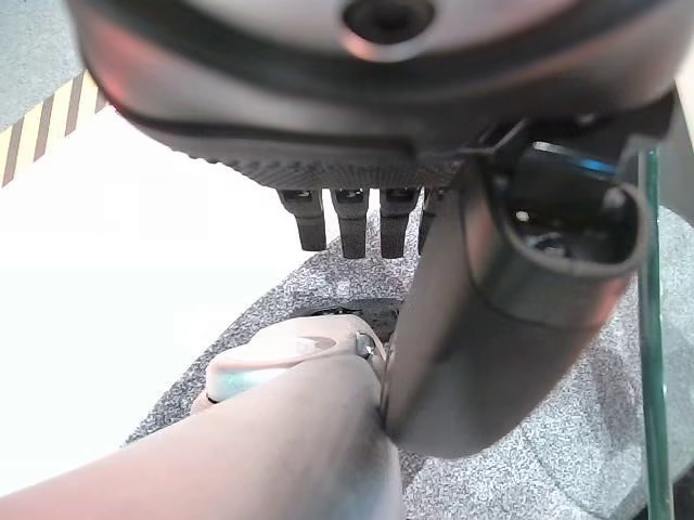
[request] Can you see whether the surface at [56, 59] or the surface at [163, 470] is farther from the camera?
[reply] The surface at [56, 59].
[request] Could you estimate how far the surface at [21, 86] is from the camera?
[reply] 522 millimeters.
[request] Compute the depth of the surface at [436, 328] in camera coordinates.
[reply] 69 millimeters.
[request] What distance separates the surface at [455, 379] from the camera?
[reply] 75 millimeters.
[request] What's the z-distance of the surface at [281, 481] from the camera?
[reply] 81 millimeters.
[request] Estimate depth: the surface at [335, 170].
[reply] 71 millimeters.
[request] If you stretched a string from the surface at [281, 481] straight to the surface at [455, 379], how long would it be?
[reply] 50 millimeters.
